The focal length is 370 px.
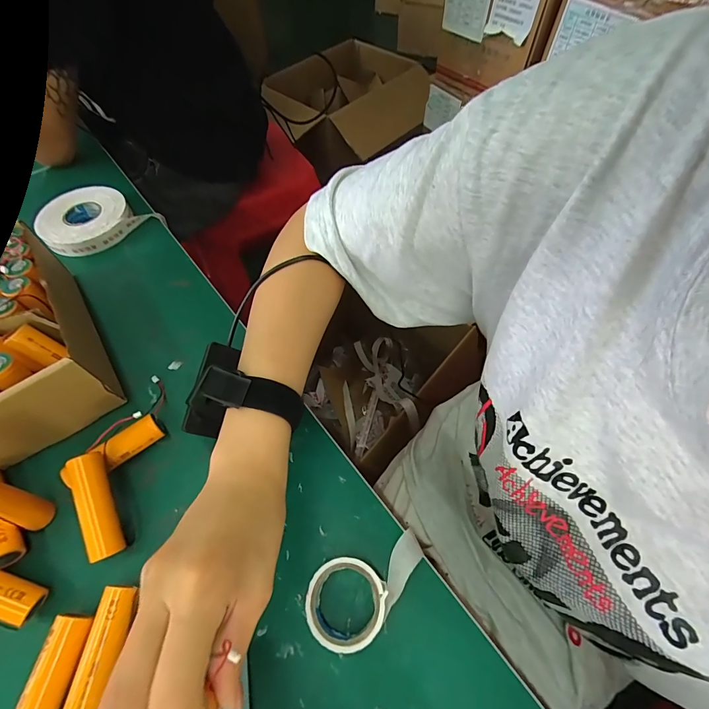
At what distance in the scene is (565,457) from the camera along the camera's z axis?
0.723 feet

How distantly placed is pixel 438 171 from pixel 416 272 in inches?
2.95

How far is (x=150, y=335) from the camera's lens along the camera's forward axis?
0.362m

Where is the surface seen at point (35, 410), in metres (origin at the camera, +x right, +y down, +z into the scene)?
(-0.234, 0.041, 0.272)

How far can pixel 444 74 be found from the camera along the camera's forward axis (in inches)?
27.81

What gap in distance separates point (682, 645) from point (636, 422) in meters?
0.110

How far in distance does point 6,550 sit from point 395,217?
34.4 cm

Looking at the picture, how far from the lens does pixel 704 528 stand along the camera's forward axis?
0.168 meters

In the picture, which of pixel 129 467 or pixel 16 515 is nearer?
pixel 16 515

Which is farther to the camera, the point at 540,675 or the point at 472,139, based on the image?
the point at 540,675

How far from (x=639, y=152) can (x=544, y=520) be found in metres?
0.215

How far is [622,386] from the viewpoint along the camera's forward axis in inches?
7.50

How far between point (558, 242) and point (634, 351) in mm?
66

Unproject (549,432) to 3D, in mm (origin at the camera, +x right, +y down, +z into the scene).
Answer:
(113, 45, 215)

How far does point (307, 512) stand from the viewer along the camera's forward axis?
279 mm

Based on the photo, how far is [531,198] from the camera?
0.177 m

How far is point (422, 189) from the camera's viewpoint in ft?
0.694

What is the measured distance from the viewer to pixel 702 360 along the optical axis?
0.156 metres

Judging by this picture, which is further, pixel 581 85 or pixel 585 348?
pixel 585 348

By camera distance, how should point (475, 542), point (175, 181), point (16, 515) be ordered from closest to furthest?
point (16, 515)
point (475, 542)
point (175, 181)

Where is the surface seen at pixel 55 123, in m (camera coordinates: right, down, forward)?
(-0.371, -0.287, 0.460)

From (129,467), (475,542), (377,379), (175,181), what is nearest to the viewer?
(129,467)

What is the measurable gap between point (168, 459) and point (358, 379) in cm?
67.6
